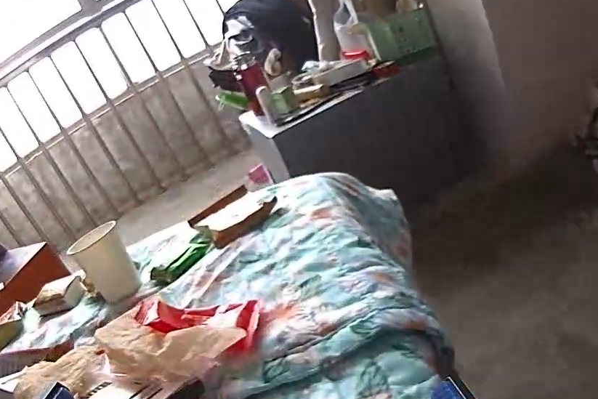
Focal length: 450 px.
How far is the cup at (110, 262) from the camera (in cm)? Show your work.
Real span ~ 5.6 cm
Endpoints: (85, 274), (128, 254)
Span in pixels = sqrt((128 - 85)**2 + (274 - 254)**2) = 47 px
Distance from the camera = focal length * real span / span in pixels = 450 * 5.6 / 47 = 53.6 cm
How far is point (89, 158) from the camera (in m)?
2.188
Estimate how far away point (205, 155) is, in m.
2.325
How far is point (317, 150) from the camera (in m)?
1.085
